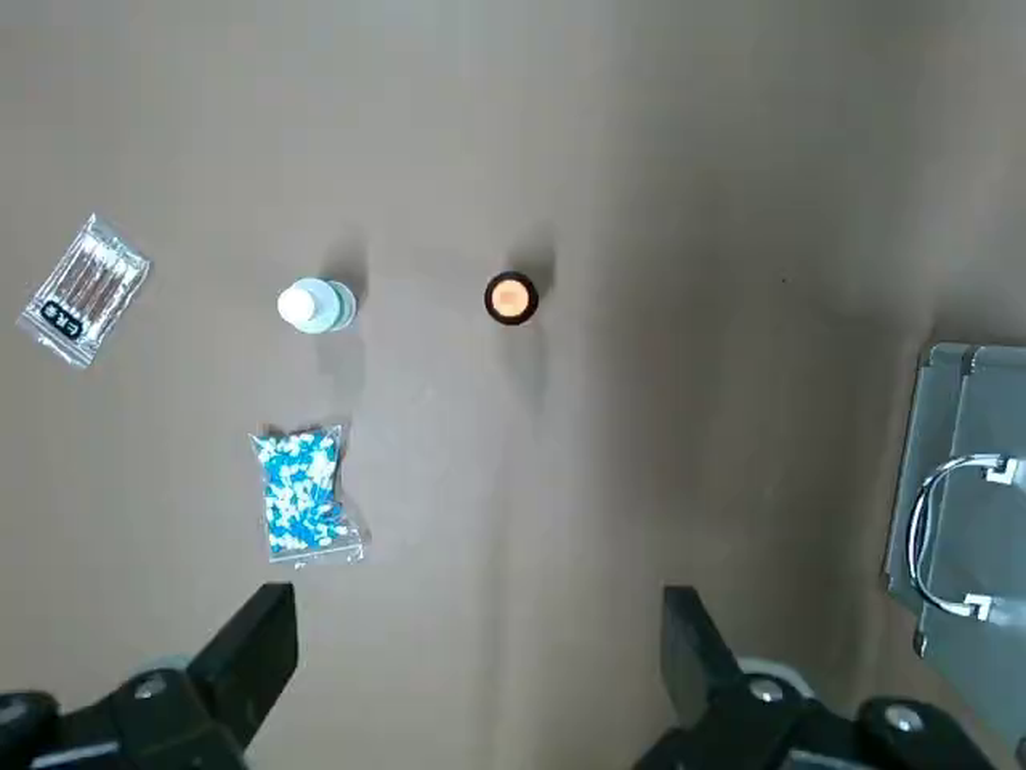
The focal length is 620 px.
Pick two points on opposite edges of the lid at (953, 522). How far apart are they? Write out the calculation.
True size ≈ 28.0 cm
Opposite edges: (953, 342), (953, 685)
Apparent size = 685 - 342 = 343 px
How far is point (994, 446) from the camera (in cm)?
47.2
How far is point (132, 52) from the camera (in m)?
0.566
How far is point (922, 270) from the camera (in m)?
0.577
